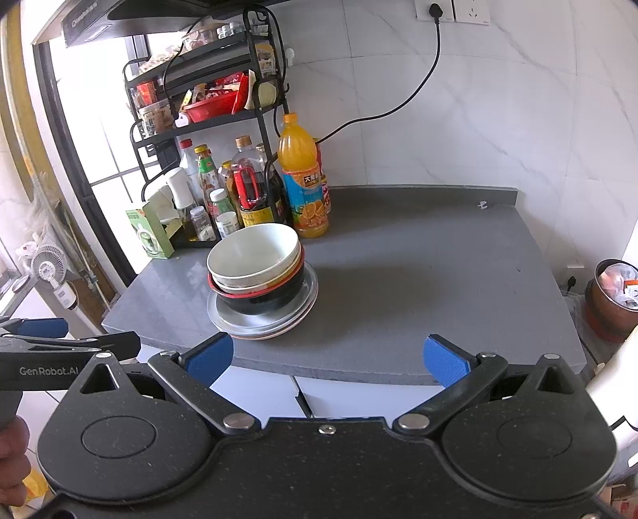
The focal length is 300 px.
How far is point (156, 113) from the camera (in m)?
0.627
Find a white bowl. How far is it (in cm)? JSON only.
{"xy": [251, 256], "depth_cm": 53.5}
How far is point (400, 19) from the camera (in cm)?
49.0
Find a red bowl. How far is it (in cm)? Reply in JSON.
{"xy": [220, 105], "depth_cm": 54.8}
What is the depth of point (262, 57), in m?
0.541
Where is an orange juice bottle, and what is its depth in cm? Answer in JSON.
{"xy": [298, 150], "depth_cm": 58.0}
